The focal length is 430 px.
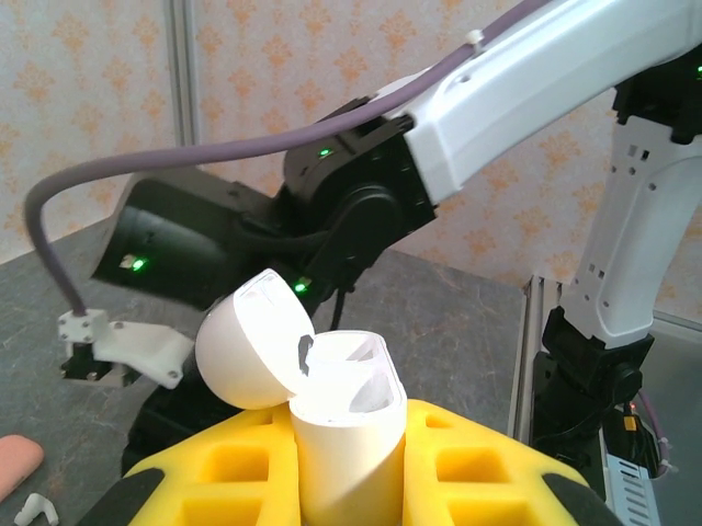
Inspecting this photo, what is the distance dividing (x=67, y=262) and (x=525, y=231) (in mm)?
722

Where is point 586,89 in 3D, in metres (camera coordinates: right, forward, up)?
(0.127, 0.225, 0.092)

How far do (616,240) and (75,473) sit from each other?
1.638 feet

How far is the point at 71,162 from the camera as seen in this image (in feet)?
2.273

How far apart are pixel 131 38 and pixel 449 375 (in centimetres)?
74.1

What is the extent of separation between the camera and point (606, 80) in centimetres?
22.8

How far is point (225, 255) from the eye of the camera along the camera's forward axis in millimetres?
221

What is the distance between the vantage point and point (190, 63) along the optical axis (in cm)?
81.7

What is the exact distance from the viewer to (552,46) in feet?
0.694

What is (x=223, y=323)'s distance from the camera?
0.233 feet

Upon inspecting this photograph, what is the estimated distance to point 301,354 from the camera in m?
0.081

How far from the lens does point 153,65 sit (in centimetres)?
78.1

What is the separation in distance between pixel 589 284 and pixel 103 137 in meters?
0.760

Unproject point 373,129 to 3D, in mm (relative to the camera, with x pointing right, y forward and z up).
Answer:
(14, 214, 67)

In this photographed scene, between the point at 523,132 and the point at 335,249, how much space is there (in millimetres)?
120

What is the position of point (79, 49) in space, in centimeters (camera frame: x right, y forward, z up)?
(-40.6, 65.1, 32.7)

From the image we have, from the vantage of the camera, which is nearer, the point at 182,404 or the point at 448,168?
the point at 448,168

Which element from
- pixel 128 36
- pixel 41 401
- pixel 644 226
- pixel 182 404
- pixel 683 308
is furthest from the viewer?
pixel 128 36

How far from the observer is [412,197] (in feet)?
0.725

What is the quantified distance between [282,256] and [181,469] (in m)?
0.171

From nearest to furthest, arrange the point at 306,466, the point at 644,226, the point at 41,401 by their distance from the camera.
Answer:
1. the point at 306,466
2. the point at 644,226
3. the point at 41,401

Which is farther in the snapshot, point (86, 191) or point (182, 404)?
point (86, 191)

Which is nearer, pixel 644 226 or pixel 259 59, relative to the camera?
pixel 644 226
